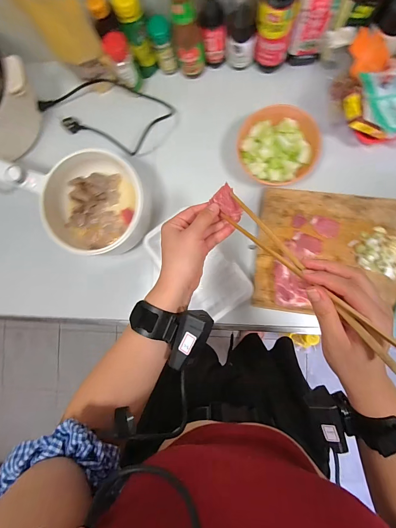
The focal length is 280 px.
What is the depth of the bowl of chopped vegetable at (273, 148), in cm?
53.6
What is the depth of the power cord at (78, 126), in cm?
60.2
